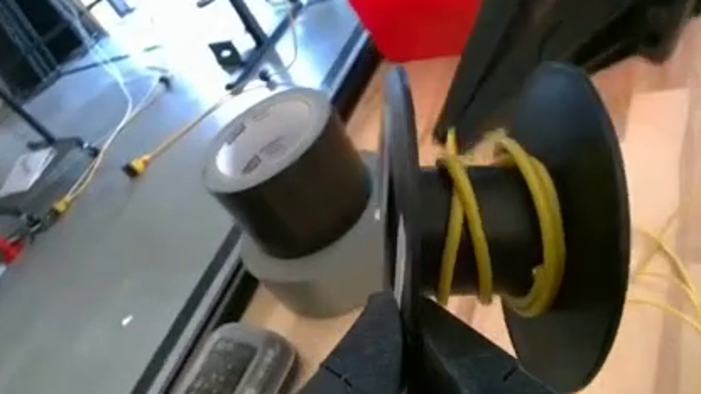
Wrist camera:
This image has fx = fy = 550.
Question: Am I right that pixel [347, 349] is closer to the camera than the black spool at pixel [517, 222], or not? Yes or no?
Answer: yes

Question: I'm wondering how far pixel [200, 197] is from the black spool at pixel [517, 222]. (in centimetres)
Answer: 231.5

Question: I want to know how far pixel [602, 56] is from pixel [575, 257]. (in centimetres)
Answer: 10.6

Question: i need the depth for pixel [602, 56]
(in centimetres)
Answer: 18.8

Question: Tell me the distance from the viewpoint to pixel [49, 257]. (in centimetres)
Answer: 254.8

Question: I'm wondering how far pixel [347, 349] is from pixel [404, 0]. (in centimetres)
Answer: 53.6

